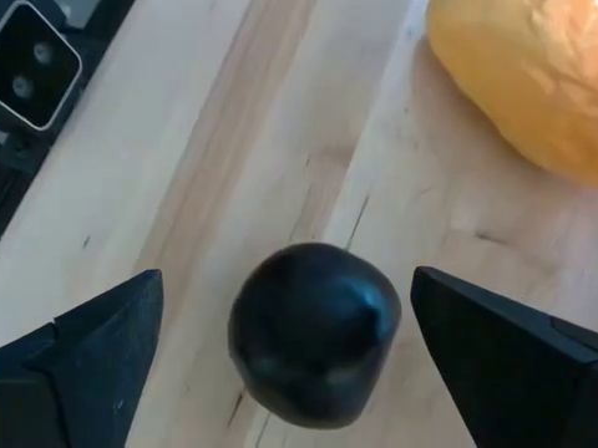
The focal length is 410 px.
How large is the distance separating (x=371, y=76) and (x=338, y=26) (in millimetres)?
33

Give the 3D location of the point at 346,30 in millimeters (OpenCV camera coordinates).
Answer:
(23, -94, 200)

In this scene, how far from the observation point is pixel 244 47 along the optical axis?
20.0 centimetres

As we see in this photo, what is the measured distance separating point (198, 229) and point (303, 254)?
63mm

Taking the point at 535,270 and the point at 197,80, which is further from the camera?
the point at 197,80

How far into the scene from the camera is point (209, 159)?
182 millimetres

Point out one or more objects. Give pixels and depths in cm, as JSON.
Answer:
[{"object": "dark round fruit", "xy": [314, 330], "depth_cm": 11.4}]

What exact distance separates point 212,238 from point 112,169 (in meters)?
0.061

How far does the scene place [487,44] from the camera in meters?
0.147

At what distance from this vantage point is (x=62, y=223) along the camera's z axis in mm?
176

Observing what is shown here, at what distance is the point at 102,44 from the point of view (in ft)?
0.668

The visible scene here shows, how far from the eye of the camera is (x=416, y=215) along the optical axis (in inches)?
6.74

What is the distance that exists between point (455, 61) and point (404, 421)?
0.448ft

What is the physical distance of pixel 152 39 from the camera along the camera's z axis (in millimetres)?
204

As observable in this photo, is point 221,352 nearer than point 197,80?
Yes

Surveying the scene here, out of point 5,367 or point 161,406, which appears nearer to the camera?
point 5,367

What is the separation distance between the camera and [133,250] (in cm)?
17.1

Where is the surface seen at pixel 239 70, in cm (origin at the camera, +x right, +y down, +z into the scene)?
(-2.9, -7.5, 19.6)
